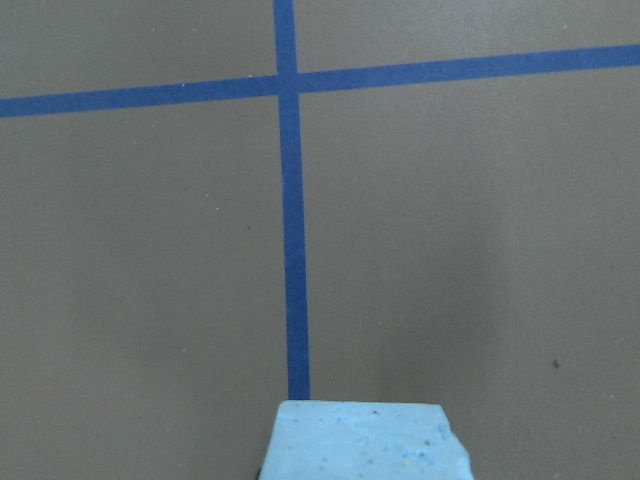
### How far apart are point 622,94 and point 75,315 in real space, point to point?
10.9 inches.

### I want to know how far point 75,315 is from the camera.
8.8 inches.

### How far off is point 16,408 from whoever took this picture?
8.7 inches.

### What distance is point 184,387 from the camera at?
8.5 inches.

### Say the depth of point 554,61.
8.4 inches.

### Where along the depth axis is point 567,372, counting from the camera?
8.0 inches.

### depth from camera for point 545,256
8.2 inches.

